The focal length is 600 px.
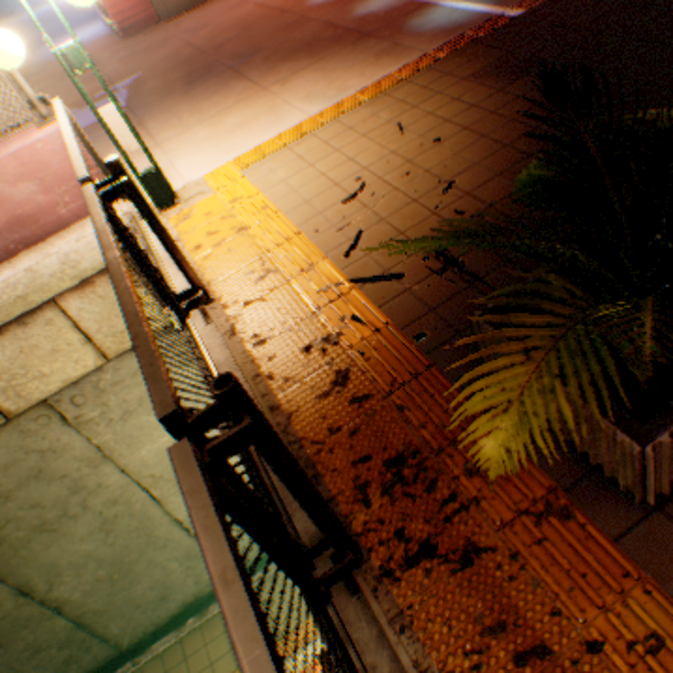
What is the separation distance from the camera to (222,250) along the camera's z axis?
5059 millimetres

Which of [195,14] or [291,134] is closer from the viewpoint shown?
[291,134]

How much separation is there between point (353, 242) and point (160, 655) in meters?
8.29

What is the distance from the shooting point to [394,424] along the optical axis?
10.1ft

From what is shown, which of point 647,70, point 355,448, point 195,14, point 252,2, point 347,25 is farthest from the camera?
point 195,14

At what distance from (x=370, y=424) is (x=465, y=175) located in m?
2.37

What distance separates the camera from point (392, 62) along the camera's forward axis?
6814 mm

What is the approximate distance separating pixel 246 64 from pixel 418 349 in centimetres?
684

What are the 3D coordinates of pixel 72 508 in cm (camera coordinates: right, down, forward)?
(-330, 219, 797)

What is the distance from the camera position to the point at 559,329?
1928 mm

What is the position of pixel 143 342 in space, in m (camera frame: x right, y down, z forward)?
(-0.70, 0.02, 2.32)

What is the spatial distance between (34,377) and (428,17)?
6305mm

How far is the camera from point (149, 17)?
12.9 m

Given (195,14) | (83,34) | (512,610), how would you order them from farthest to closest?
(83,34)
(195,14)
(512,610)

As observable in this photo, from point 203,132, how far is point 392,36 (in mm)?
2620

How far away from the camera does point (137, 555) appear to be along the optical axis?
28.9ft

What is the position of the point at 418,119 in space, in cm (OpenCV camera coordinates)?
(80, -202, 555)

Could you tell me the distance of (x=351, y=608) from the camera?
8.47ft

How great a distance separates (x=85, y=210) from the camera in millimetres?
6392

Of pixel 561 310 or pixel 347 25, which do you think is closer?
pixel 561 310

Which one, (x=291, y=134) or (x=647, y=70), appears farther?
(x=291, y=134)

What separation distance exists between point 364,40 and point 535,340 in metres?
6.95

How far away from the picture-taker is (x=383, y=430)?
10.1 ft
